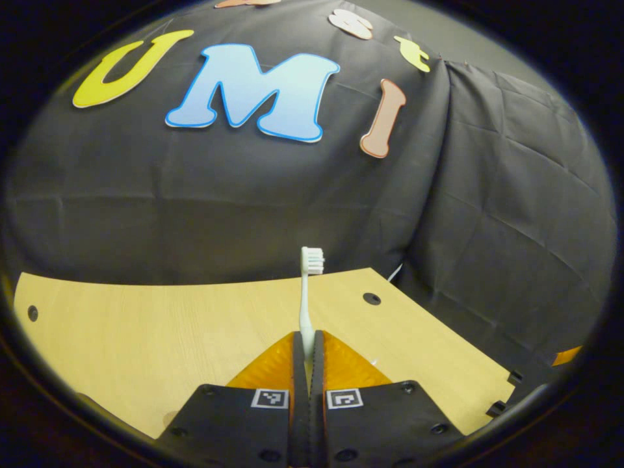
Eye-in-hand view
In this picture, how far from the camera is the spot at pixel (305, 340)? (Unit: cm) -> 12.0 cm
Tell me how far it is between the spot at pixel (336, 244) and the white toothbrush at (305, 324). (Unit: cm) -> 66.2 cm
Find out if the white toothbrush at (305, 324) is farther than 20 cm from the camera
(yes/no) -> No
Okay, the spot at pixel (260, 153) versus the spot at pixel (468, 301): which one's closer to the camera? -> The spot at pixel (260, 153)
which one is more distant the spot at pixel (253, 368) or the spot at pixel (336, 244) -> The spot at pixel (336, 244)
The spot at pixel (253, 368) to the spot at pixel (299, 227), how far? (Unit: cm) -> 60.4 cm
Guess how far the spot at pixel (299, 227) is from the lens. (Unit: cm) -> 67.6 cm
